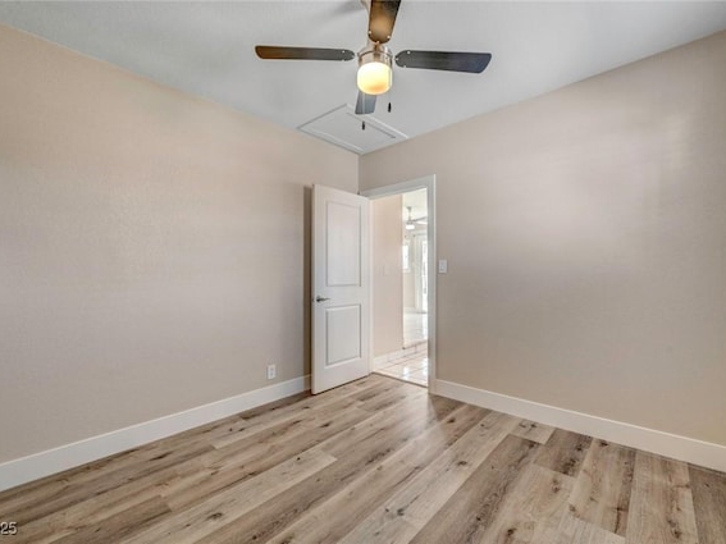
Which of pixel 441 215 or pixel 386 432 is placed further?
pixel 441 215

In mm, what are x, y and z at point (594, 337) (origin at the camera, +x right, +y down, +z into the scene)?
(1650, 464, 2383)

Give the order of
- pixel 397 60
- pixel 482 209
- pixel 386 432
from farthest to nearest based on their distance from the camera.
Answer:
pixel 482 209
pixel 386 432
pixel 397 60

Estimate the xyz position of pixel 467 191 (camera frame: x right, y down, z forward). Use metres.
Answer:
(0.95, -0.74, 3.01)

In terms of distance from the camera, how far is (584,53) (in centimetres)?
214

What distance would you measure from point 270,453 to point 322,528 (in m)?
0.75

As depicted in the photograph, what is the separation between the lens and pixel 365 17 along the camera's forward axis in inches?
71.4

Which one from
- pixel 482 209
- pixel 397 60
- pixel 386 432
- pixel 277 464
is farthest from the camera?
pixel 482 209

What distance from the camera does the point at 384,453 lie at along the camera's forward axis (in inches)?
84.8

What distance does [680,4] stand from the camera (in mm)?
1775

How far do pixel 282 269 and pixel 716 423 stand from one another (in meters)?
3.20

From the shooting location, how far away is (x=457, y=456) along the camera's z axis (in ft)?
6.99

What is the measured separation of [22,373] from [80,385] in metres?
0.29

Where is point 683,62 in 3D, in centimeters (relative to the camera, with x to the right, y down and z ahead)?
(199, -131, 210)

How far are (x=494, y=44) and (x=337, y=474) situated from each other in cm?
277

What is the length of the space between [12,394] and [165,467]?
94 centimetres

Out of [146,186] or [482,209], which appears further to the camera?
[482,209]

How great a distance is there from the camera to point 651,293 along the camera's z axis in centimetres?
219

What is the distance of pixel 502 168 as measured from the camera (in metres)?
2.82

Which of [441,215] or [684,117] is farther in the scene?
[441,215]

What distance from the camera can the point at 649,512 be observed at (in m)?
1.65

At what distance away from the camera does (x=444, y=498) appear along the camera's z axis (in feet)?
5.70

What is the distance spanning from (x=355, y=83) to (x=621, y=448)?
10.3 ft
